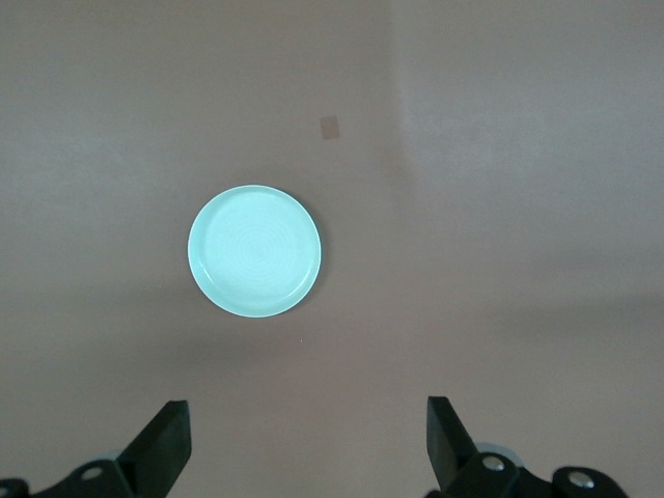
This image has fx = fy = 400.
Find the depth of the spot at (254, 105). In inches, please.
Approximately 21.5 in.
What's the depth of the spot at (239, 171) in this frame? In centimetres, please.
Depth: 55.7 cm.
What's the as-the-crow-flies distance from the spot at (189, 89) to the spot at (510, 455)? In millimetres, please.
709 mm or so.
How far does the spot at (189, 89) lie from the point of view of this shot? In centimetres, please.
Maybe 54.3 cm.
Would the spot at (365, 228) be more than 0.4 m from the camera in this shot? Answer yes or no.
yes
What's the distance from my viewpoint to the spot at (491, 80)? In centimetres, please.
Maybe 54.0 cm.
